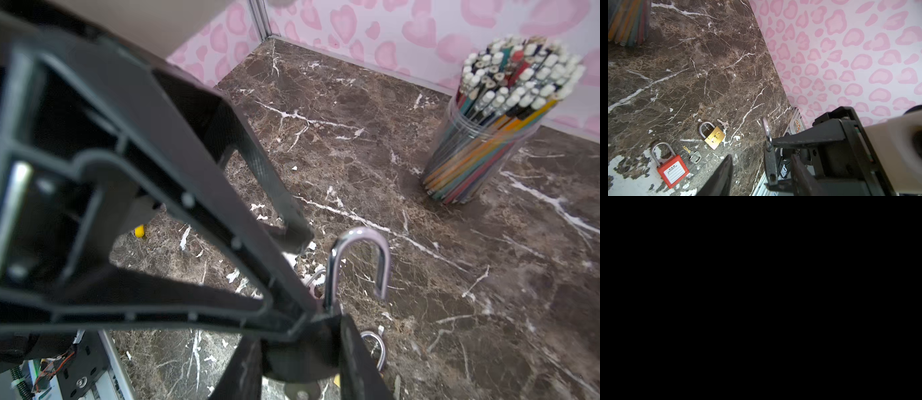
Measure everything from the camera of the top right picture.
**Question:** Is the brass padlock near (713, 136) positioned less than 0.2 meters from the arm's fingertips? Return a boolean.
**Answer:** false

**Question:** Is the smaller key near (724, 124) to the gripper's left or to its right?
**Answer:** left

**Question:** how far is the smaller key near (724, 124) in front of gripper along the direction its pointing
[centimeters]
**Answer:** 21.5 centimeters

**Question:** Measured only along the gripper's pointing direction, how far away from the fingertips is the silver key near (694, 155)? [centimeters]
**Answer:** 12.5 centimeters

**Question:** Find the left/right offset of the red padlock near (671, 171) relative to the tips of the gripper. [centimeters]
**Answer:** 18.1 centimeters left

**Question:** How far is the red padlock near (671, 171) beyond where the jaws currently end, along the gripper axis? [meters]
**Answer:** 0.079 meters

